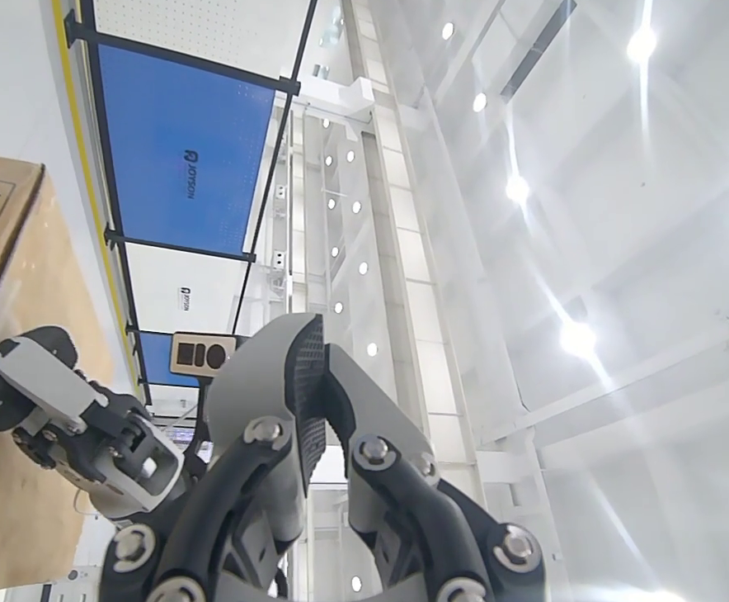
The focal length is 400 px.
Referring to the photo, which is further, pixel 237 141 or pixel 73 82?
pixel 237 141

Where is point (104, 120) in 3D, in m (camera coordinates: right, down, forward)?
(-1.540, -1.082, 2.266)

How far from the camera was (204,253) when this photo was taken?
10.658 feet

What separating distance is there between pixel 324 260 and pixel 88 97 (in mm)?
9949

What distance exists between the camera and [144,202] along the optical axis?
109.13 inches

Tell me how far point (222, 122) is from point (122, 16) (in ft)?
2.244

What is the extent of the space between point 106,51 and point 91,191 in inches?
34.37

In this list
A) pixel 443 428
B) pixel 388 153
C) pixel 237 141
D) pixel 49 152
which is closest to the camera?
pixel 49 152

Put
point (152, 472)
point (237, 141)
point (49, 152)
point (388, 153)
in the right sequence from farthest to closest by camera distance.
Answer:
1. point (388, 153)
2. point (237, 141)
3. point (49, 152)
4. point (152, 472)

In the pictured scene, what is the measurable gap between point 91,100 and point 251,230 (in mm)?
1307

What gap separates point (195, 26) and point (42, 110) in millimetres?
843

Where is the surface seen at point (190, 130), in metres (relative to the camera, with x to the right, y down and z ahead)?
(-1.064, -1.043, 2.407)

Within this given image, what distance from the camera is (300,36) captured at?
2096 mm

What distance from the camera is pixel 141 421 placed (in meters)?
0.206

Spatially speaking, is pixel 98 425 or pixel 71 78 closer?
pixel 98 425

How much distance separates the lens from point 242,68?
2174 millimetres

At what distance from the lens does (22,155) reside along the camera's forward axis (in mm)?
1557

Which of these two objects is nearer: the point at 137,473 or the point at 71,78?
the point at 137,473

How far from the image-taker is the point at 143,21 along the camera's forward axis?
6.288 ft

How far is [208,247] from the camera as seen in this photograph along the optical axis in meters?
3.195

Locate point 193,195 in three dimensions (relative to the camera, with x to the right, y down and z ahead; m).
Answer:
(-1.218, -0.760, 2.787)

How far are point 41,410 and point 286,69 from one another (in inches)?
95.71

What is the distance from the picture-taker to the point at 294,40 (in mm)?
2103
